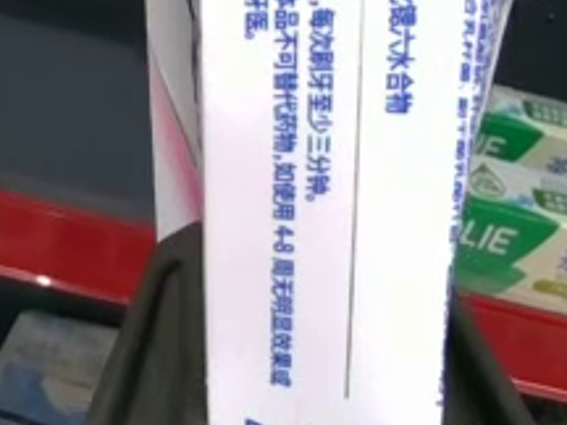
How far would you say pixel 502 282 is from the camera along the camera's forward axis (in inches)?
15.77

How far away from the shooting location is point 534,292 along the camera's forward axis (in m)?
0.403

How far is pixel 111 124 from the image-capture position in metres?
0.435

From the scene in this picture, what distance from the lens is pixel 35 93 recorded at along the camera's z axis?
1.442ft

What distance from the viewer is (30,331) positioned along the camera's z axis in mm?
788

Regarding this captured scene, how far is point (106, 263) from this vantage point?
1.284 feet

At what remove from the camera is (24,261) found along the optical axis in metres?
0.390

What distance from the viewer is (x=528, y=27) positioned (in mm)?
661

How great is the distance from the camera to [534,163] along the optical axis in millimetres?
445
